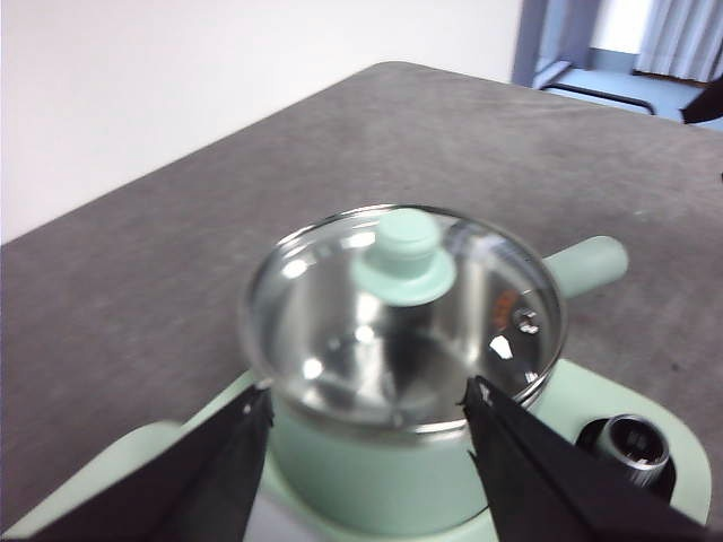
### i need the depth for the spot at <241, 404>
From where the picture was taken, the spot at <241, 404> is about 112mm away.

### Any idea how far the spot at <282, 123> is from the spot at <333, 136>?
Measured point to point, the spot at <282, 123> and the spot at <333, 136> are 89mm apart.

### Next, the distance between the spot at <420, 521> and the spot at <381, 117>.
The spot at <420, 521> and the spot at <381, 117> sit about 624mm from each other.

